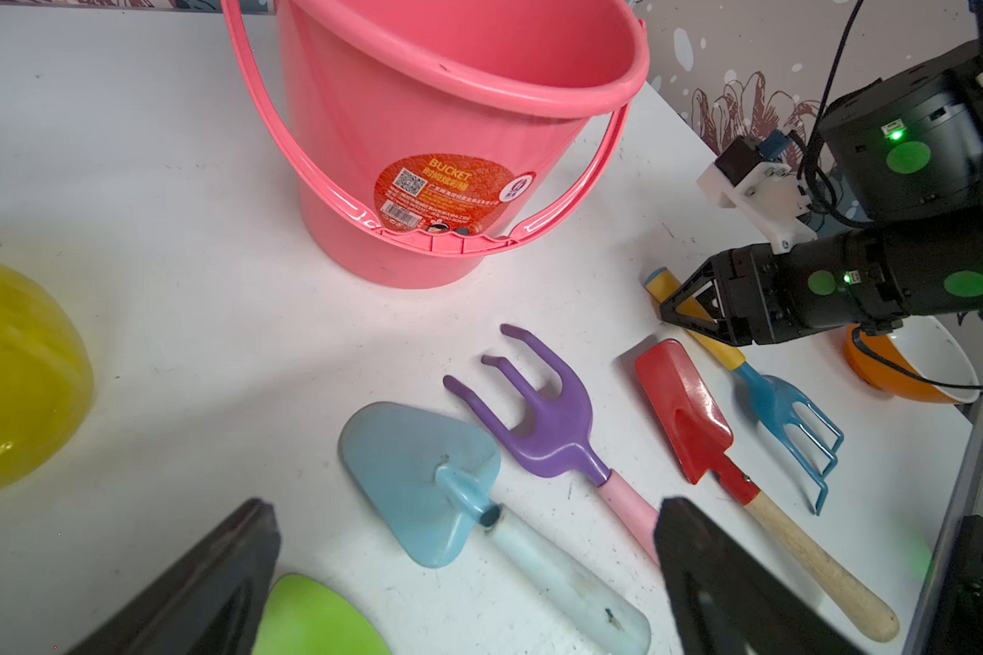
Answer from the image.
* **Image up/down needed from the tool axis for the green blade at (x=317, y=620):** down
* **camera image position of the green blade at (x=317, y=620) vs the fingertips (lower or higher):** lower
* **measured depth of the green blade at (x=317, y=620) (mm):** 184
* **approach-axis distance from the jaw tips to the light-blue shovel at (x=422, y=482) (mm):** 88
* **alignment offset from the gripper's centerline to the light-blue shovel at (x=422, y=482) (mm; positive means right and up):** (-25, -100)
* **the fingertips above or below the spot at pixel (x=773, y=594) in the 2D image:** above
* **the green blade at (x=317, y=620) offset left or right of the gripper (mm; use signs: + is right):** -68
